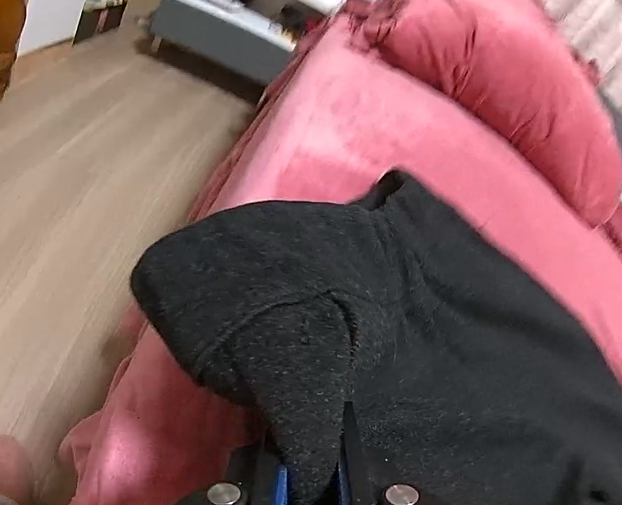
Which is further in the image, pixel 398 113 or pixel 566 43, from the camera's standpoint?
pixel 566 43

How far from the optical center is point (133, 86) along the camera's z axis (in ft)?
4.01

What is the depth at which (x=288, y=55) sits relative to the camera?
52.36 inches

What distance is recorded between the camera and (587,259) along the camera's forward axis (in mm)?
725

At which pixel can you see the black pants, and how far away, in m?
(455, 330), 0.275 m

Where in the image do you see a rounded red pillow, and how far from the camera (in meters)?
[510,85], 0.858 meters

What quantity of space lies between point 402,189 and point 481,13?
0.79 metres

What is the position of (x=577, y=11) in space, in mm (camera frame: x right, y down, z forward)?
(1136, -1083, 1323)

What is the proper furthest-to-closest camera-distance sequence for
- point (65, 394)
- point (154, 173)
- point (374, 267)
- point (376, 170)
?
1. point (154, 173)
2. point (65, 394)
3. point (376, 170)
4. point (374, 267)

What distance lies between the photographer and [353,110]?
0.53 metres

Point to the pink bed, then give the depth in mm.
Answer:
[367, 133], 489 mm

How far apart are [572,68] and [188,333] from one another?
1.27 metres

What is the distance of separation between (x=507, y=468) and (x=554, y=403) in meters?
0.11

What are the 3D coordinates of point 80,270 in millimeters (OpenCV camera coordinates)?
(-442, 26, 719)

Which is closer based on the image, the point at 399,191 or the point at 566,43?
the point at 399,191

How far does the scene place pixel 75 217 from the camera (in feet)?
2.60

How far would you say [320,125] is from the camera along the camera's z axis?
0.44 m

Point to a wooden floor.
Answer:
[39,208]

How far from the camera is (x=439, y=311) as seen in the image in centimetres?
28.2

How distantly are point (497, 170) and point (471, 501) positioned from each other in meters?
0.65

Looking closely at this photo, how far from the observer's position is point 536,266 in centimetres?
49.6
